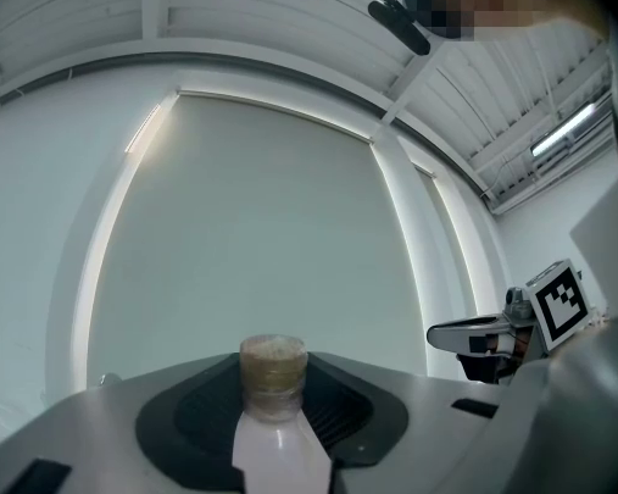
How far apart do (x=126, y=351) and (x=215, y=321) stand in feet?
1.002

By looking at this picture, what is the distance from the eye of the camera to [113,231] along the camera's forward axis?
44.4 centimetres

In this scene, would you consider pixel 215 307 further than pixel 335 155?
No

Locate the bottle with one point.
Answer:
(279, 450)

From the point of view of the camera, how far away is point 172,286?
1.588 feet

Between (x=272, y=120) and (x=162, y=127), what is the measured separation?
68.7 centimetres

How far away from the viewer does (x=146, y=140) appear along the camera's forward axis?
62.6cm

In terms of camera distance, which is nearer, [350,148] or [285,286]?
[285,286]

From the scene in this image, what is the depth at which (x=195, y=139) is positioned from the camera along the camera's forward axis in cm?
77.0

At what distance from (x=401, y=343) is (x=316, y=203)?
82.7cm

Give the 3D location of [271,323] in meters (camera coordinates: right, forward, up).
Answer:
(-0.124, 0.583, -0.263)

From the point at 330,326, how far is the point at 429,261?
764mm

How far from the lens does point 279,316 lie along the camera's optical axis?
1.997 feet

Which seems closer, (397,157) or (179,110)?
(179,110)

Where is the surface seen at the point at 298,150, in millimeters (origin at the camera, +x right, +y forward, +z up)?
(-53, 1058, 584)

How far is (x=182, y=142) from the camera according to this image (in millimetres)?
729

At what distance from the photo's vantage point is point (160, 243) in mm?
516

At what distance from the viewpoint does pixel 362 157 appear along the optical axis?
1385 mm
